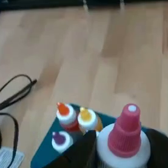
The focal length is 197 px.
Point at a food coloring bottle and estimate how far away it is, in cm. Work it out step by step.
Location: (123, 148)
Opposite edges: (97, 157), (146, 162)
Size in pixels = √((146 - 97)² + (162 - 157)²) = 49 px
Real size ≈ 2.3 cm
Depth = focal length · real size / size in pixels = 197 · 2.3 / 49 = 9.2 cm
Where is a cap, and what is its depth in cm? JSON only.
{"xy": [126, 125], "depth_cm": 8.3}
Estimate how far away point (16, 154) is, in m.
0.381
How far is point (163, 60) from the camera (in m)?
0.439
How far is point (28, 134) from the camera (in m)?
0.404
